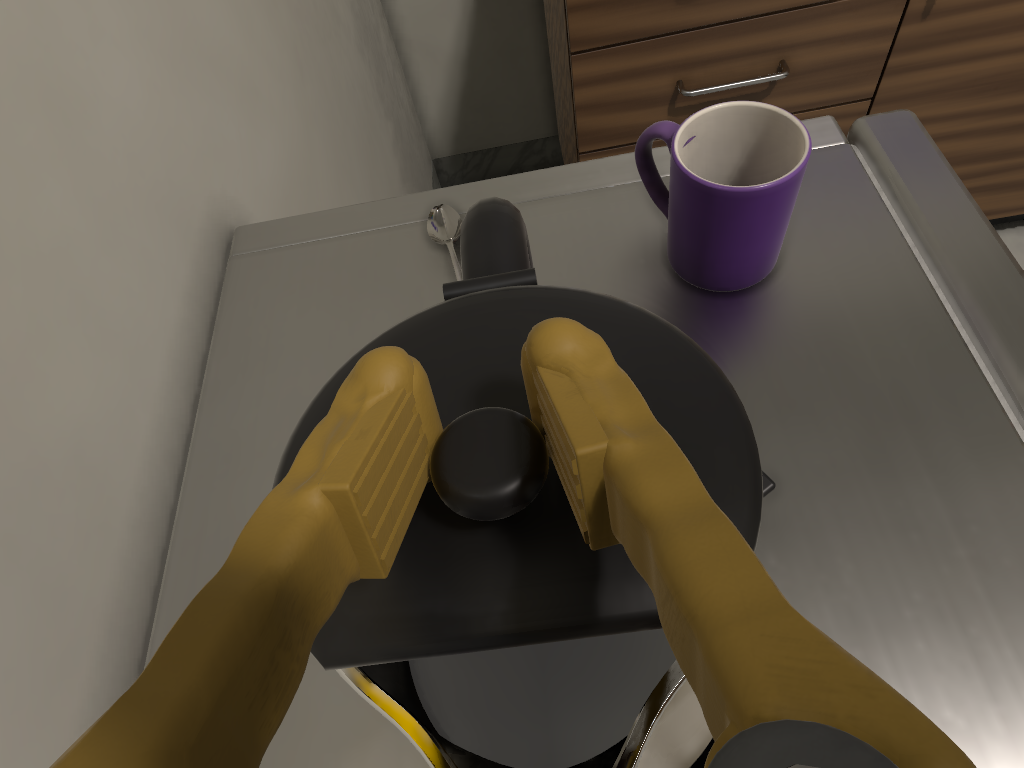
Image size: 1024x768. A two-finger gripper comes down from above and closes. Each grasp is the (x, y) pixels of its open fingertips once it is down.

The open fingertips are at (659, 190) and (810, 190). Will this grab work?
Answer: Yes

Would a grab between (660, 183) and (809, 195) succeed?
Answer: Yes

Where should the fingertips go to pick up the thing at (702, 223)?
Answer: [[661, 178], [810, 189]]

